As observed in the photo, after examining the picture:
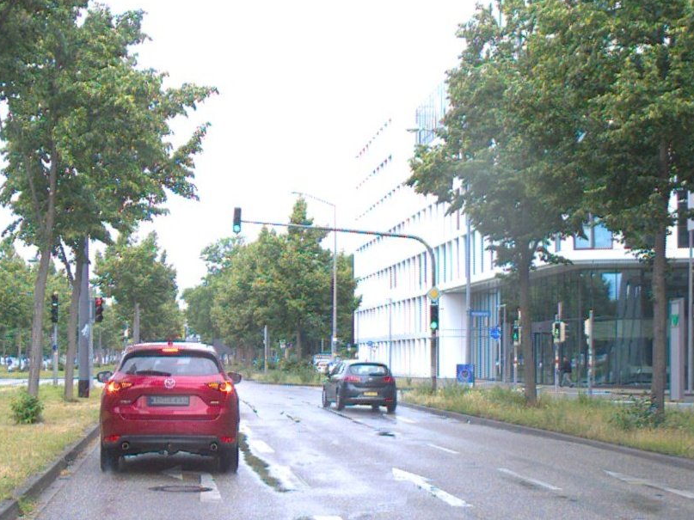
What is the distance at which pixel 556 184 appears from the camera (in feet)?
101

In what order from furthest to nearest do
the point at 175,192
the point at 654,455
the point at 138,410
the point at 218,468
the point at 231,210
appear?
the point at 231,210, the point at 175,192, the point at 654,455, the point at 218,468, the point at 138,410

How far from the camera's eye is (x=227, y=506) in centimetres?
1392

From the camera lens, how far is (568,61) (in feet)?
91.1

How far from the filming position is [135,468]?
60.7 ft

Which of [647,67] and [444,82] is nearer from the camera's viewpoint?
[647,67]

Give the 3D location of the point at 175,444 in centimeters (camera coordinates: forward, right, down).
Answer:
(1710, -214, 219)

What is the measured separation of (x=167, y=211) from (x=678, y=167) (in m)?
13.2

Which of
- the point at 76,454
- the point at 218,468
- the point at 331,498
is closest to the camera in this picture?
the point at 331,498

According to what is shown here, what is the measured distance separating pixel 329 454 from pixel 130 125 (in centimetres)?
760

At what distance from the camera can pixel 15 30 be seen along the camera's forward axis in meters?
17.8

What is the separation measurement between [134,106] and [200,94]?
6.26ft

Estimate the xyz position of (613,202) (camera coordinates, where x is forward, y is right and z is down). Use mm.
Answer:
(30951, 5737, -1168)

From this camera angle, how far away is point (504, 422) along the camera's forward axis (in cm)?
3261

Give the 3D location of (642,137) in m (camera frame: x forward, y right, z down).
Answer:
(29.18, 5.97, -2.34)

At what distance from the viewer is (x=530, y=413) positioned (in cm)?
3398

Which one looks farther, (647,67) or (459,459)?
(647,67)

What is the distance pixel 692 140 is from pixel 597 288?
5306 centimetres

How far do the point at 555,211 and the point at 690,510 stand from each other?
73.5 feet

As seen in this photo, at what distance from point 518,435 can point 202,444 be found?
12378 mm

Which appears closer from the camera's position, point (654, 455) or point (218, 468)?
point (218, 468)

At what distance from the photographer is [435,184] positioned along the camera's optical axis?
120 ft

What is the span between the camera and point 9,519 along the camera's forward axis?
11912 mm
